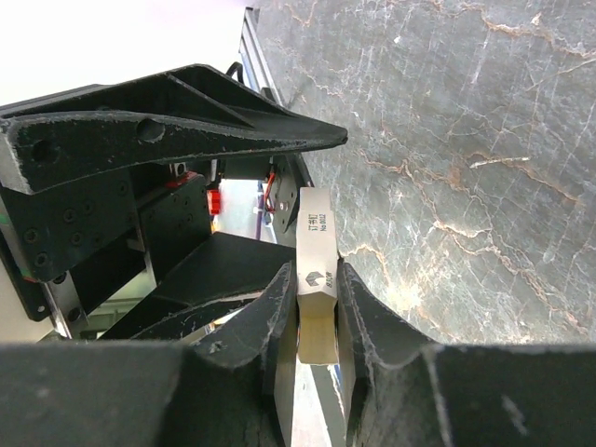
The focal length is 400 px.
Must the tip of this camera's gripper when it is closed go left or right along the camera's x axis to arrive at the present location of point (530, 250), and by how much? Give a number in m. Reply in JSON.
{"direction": "right", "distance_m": 0.089}

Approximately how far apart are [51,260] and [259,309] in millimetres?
95

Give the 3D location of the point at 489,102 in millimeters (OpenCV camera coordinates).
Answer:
(89, -56, 181)

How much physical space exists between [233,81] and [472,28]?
118mm

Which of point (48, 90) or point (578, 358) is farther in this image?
point (48, 90)

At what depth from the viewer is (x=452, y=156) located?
8.06 inches

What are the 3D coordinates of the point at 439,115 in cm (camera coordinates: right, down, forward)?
(7.7, -5.9, 21.4)

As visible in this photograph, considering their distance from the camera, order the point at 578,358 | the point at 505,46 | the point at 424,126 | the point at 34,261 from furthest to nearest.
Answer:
the point at 424,126 → the point at 505,46 → the point at 34,261 → the point at 578,358

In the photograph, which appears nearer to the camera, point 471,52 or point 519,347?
point 519,347

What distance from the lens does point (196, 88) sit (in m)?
0.19

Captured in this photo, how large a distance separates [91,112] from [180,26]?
1.954 ft

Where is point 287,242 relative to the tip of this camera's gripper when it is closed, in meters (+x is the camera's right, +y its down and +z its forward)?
(-0.019, 0.004, 0.299)

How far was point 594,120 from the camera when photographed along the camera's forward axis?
0.14 meters

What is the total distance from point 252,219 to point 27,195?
46.8cm

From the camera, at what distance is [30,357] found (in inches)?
1.37

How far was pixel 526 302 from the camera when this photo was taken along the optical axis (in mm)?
163

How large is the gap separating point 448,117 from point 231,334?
0.17 meters

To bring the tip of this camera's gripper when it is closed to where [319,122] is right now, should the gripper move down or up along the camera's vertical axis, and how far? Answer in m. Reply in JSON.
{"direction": "up", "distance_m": 0.062}

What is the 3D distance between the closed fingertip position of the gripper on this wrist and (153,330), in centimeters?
8.2

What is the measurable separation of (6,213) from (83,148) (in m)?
0.03

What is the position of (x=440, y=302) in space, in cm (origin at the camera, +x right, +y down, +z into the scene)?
(7.8, 4.3, 21.5)

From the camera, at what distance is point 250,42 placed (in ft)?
2.02

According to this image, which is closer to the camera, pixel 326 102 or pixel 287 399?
pixel 287 399

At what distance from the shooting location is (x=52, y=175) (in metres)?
0.13

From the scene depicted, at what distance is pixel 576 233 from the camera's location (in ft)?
0.47

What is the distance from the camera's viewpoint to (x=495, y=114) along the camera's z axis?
6.98 inches

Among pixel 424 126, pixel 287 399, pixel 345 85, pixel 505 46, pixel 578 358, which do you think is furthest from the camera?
pixel 345 85
